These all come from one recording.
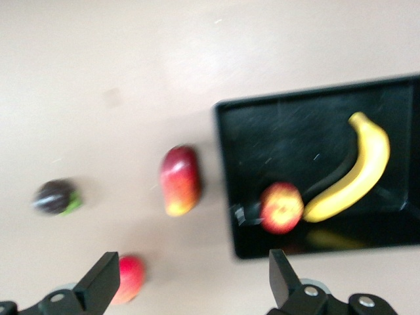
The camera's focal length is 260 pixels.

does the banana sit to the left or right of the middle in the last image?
right
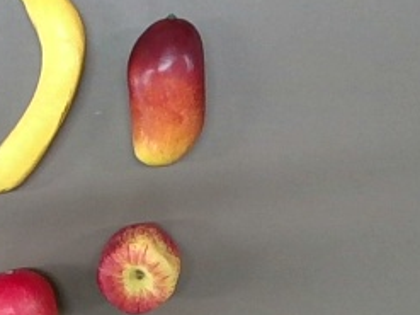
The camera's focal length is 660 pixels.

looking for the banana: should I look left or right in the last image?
left
